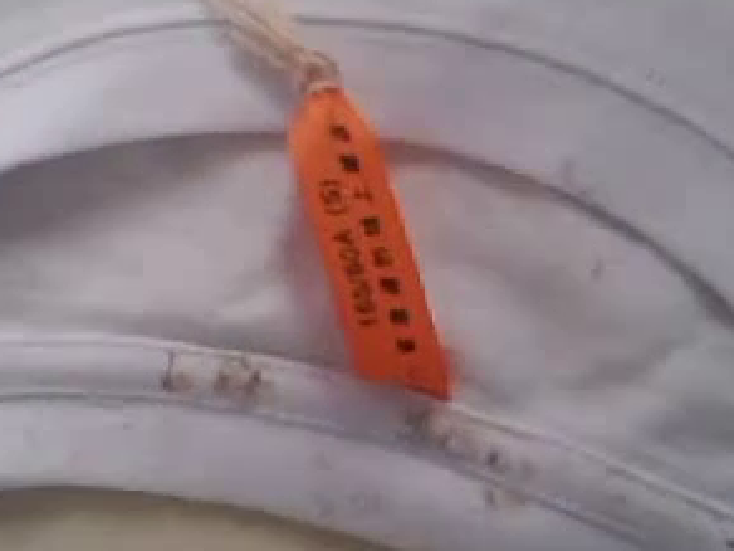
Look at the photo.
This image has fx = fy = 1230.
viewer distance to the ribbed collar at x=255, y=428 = 205 millimetres
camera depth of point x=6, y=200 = 206 millimetres
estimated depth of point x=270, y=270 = 202 millimetres
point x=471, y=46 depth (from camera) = 195 millimetres
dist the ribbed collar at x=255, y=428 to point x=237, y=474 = 8 millimetres
